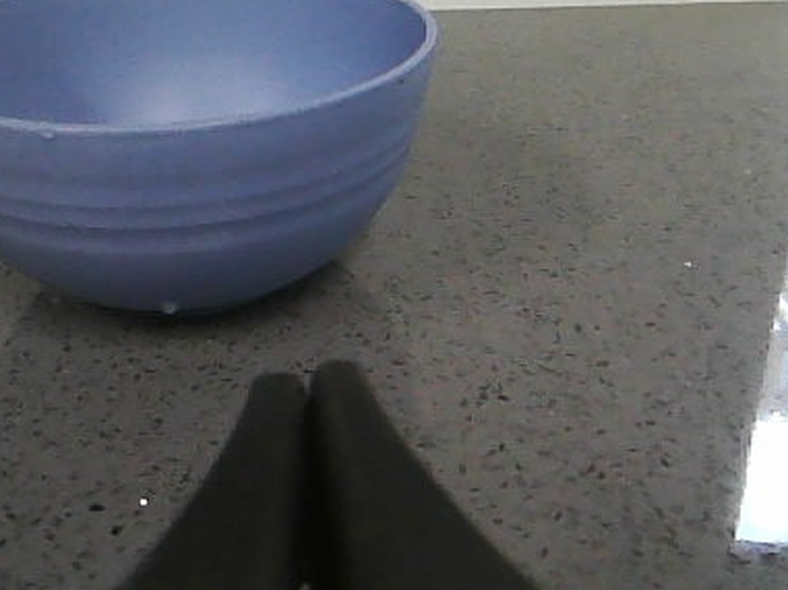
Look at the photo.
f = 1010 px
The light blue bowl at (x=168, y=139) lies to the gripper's left.
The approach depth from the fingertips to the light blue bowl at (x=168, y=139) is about 10.8 centimetres.
